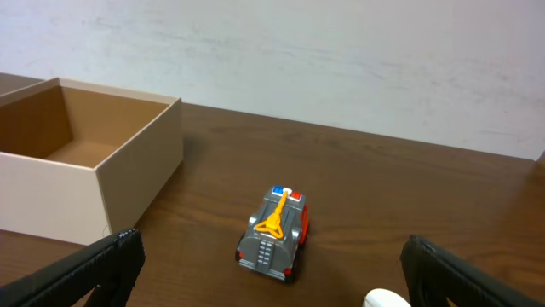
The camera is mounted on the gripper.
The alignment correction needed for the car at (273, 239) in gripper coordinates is 3 millimeters to the right and 96 millimeters down.
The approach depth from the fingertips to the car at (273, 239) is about 114 millimeters.
